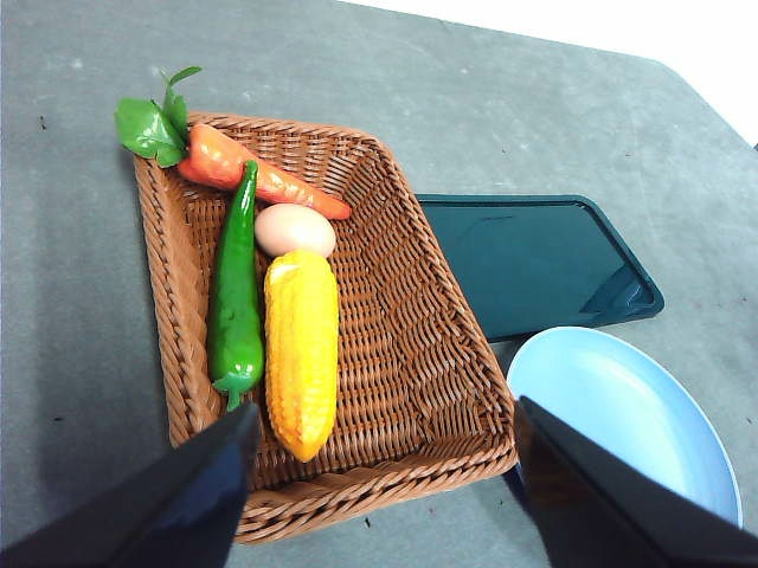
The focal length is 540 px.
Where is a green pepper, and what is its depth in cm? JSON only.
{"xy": [235, 334], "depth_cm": 32.1}
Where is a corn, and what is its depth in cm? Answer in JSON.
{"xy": [301, 283], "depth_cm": 34.5}
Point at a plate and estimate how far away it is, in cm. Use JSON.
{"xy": [585, 375], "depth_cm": 46.6}
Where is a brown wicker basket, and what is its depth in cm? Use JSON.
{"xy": [424, 405], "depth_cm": 37.3}
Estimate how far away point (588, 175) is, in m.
0.69
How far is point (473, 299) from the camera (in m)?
0.47
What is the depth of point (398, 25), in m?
0.76
